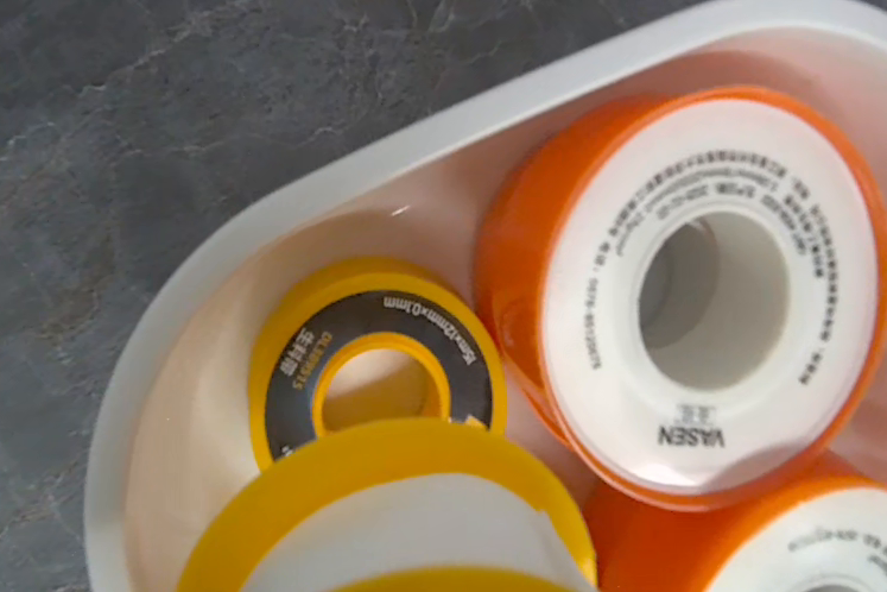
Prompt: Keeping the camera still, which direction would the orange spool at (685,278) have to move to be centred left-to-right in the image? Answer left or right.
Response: Left

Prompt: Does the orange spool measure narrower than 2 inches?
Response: No

